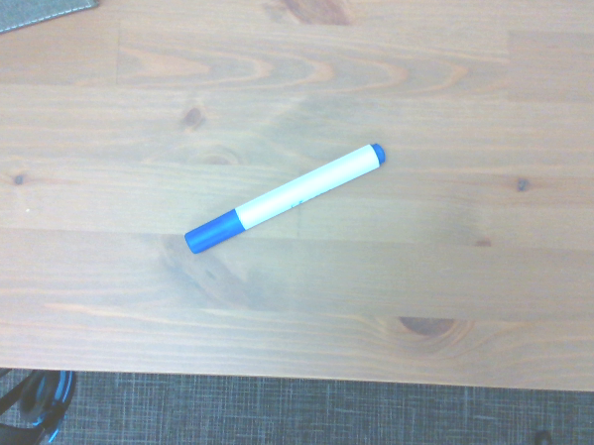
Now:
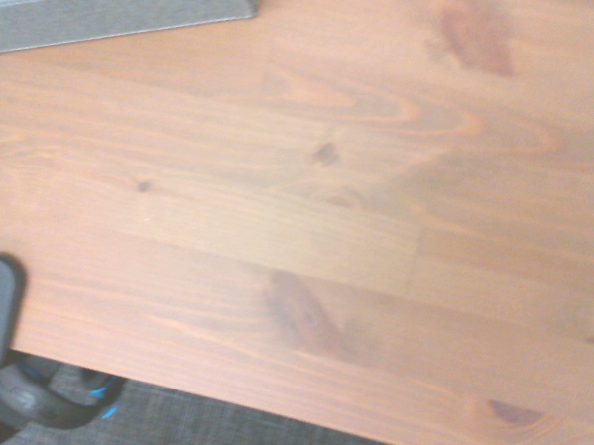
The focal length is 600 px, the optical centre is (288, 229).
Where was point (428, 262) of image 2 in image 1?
[311, 202]
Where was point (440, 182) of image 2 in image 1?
[308, 126]
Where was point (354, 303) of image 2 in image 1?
[249, 255]
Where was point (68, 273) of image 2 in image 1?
out of view
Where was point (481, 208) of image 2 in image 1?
[349, 143]
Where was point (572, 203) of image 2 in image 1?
[430, 124]
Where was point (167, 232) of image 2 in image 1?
[52, 219]
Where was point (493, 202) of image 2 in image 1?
[359, 136]
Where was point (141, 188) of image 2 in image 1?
[16, 181]
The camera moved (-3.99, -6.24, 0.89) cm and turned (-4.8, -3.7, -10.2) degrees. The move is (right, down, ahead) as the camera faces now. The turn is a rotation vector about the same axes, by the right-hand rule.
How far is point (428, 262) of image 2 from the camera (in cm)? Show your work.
In image 1: (311, 202)
Lens distortion: small
Without the rotation = (311, 202) rotated by (4.8, 3.7, 10.2) degrees = (359, 159)
Shift in y = 159 − 262 = -103 px
Pixels from centre = 159 − 229 = -70 px
Depth = (focal length × move down − pixels from centre × move ahead) ÷ shift = (600 × (-6.24) − (-70) × 0.89) ÷ (-103) = (-3744 − (-62.3)) ÷ (-103) = -3681.7 ÷ (-103) = 35.7 cm
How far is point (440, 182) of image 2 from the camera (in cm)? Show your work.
In image 1: (308, 126)
Lens distortion: small
Without the rotation = (308, 126) rotated by (4.8, 3.7, 10.2) degrees = (370, 82)
Shift in y = 82 − 182 = -100 px
Pixels from centre = 82 − 229 = -147 px
Depth = (focal length × move down − pixels from centre × move ahead) ÷ shift = (600 × (-6.24) − (-147) × 0.89) ÷ (-100) = (-3744 − (-130.83)) ÷ (-100) = -3613.17 ÷ (-100) = 36.1 cm
